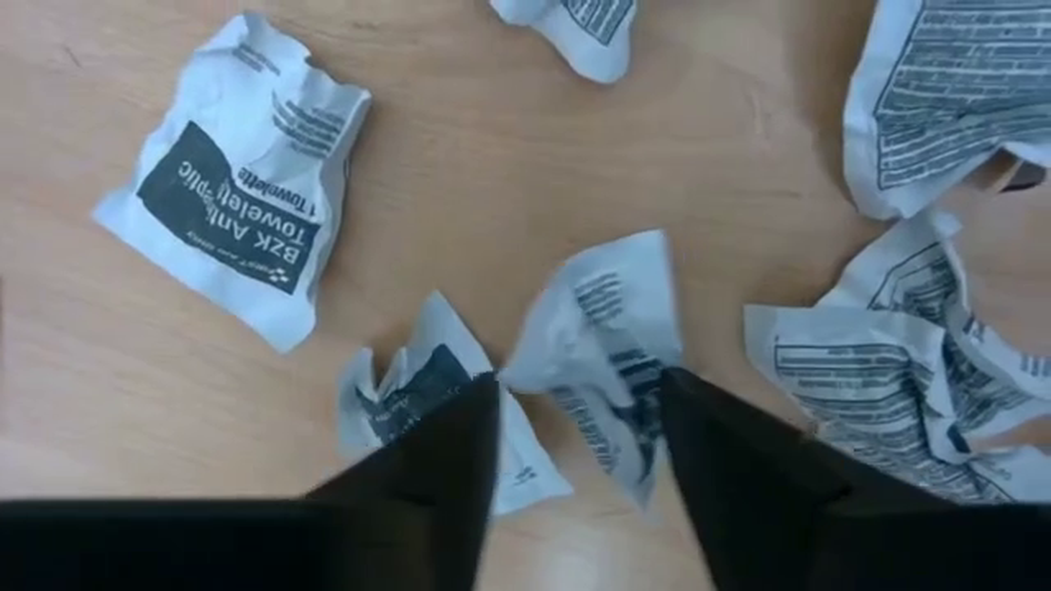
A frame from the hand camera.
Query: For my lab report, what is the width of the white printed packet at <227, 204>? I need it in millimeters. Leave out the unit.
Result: 39
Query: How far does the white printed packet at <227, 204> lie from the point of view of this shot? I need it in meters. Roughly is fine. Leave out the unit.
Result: 0.10
